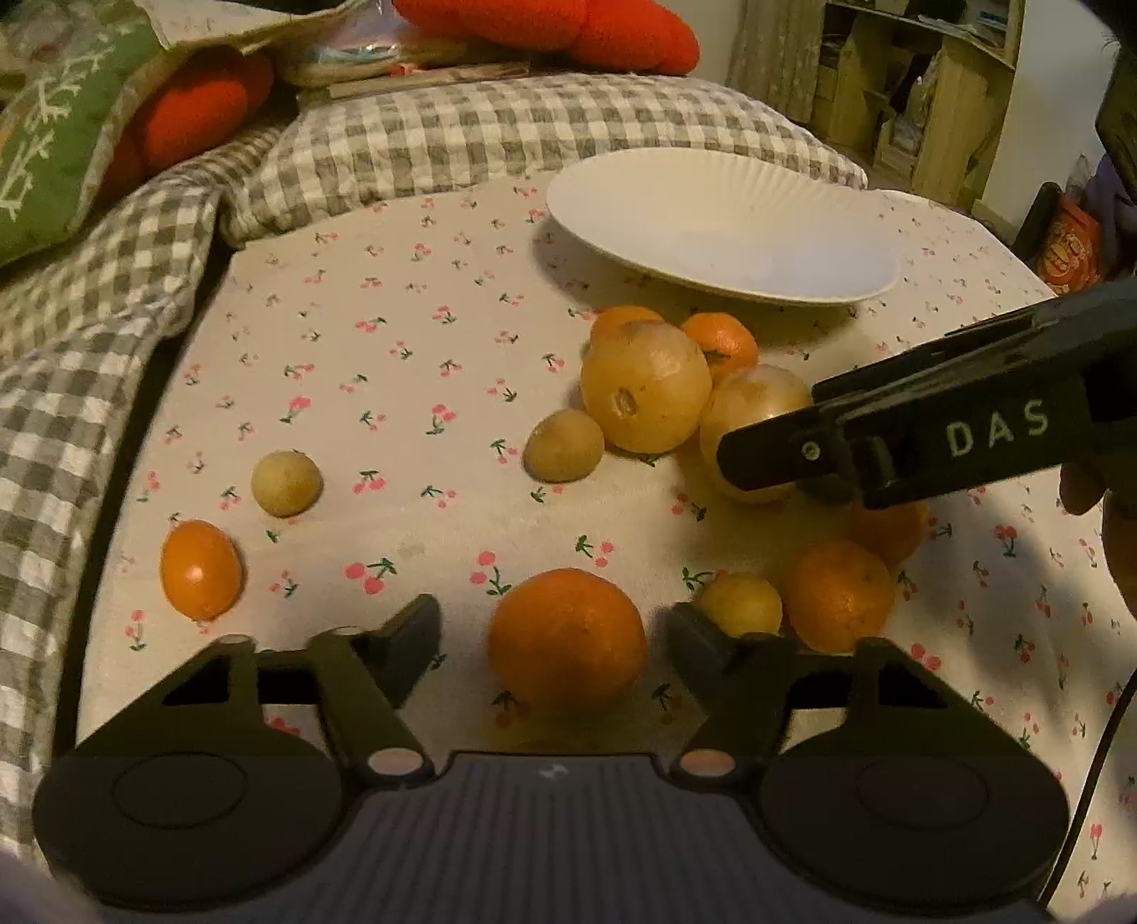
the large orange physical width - 4 cm
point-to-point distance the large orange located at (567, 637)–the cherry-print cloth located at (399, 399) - 15 cm
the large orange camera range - 13 cm
